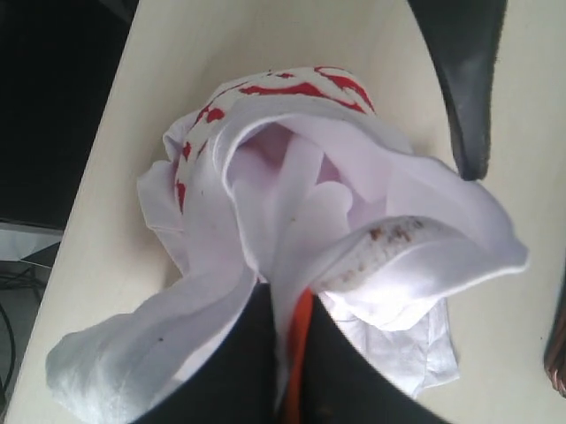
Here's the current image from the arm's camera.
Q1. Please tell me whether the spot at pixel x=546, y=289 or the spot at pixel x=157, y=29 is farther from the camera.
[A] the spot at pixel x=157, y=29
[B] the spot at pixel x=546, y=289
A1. [B]

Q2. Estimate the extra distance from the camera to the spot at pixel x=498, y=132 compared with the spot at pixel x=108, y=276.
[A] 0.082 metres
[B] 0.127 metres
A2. [A]

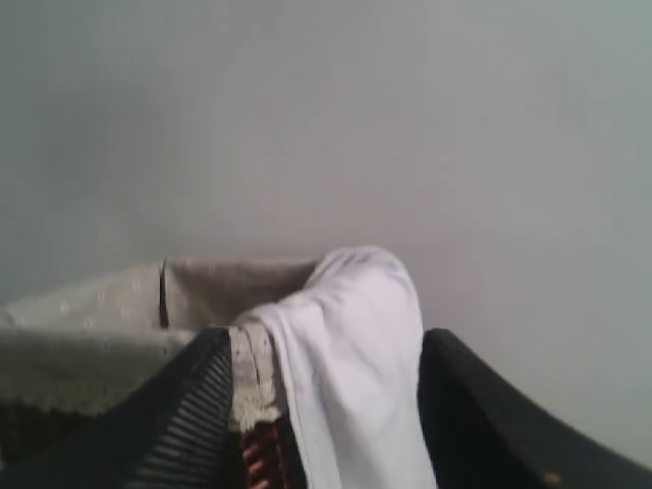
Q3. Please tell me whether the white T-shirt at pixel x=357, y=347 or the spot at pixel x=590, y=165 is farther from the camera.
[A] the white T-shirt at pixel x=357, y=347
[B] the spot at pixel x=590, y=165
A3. [B]

